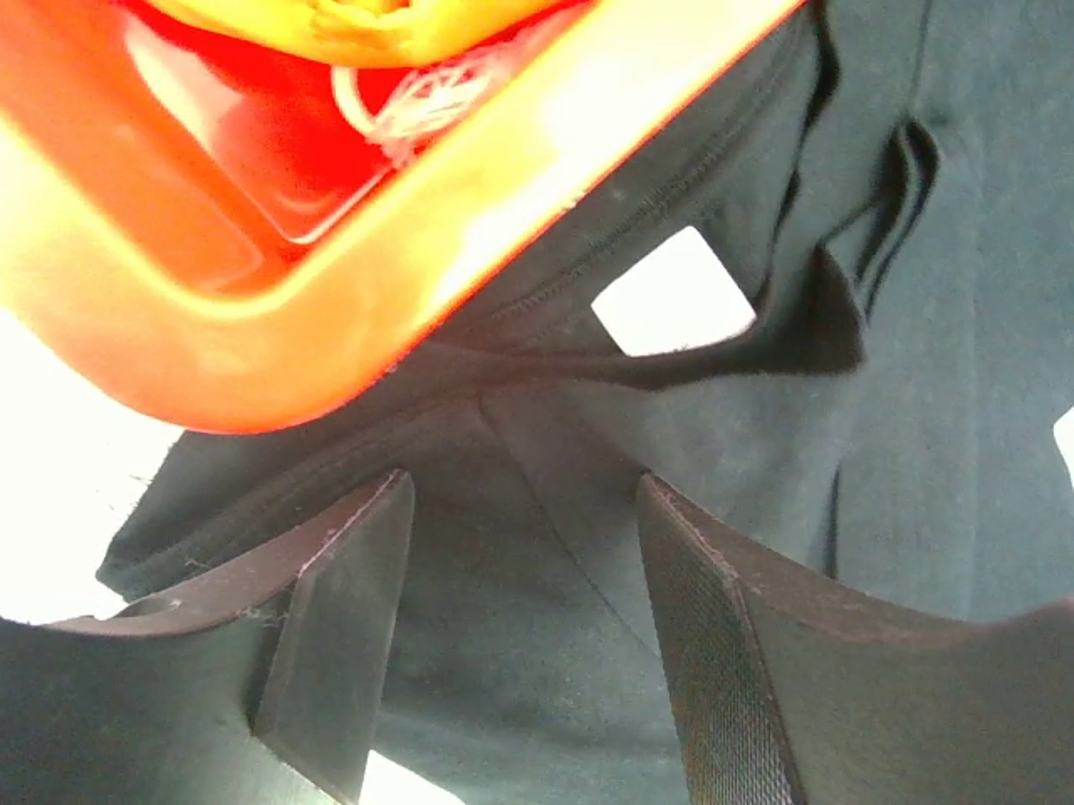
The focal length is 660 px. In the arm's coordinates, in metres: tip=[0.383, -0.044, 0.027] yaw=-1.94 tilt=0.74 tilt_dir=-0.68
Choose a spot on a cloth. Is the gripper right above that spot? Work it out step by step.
Cloth: at (552, 571)
Going straight down, the gripper lands at: (513, 483)
Error right in the image ≈ 0.010 m
Error up in the image ≈ -0.023 m
Image right, in the arm's axes = (cos(yaw), sin(yaw)) = (cos(-1.94), sin(-1.94)) = (-0.361, -0.933)
Image up, in the arm's axes = (-sin(yaw), cos(yaw)) = (0.933, -0.361)
Move = error right · image right + error up · image up = 0.010 · (-0.361, -0.933) + (-0.023) · (0.933, -0.361) = (-0.025, -0.001) m
New position = tip + move = (0.383, -0.044) + (-0.025, -0.001) = (0.358, -0.045) m
Distance to move = √((-0.025)² + (-0.001)²) = 0.025 m
Lined up (within 0.02 m)? 0.025 ≥ 0.02, so no
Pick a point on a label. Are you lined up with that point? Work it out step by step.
Label: at (672, 296)
Going straight down, the gripper lands at: (513, 483)
Error right in the image ≈ 0.036 m
Error up in the image ≈ 0.042 m
Image right, in the arm's axes = (cos(yaw), sin(yaw)) = (cos(-1.94), sin(-1.94)) = (-0.361, -0.933)
Image up, in the arm's axes = (-sin(yaw), cos(yaw)) = (0.933, -0.361)
Move = error right · image right + error up · image up = 0.036 · (-0.361, -0.933) + 0.042 · (0.933, -0.361) = (0.026, -0.049) m
New position = tip + move = (0.383, -0.044) + (0.026, -0.049) = (0.409, -0.093) m
Distance to move = √(0.026² + (-0.049)²) = 0.055 m
Lined up (within 0.02 m)? 0.055 ≥ 0.02, so no
